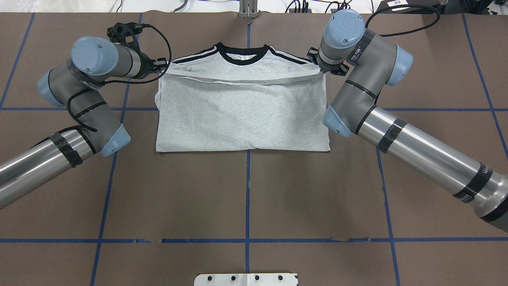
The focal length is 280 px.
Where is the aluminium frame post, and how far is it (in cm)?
(248, 8), 99.1 cm
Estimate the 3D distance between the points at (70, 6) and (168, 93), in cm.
71.2
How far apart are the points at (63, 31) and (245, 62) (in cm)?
67.1
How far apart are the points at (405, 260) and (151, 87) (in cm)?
92.0
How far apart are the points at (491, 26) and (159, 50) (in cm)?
121.9
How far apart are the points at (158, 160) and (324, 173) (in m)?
0.50
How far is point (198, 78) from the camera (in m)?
0.91
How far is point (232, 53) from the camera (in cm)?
97.5
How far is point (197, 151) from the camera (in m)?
0.85
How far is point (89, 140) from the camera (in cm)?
60.0
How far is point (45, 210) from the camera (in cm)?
77.5
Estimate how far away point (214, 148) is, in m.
0.84
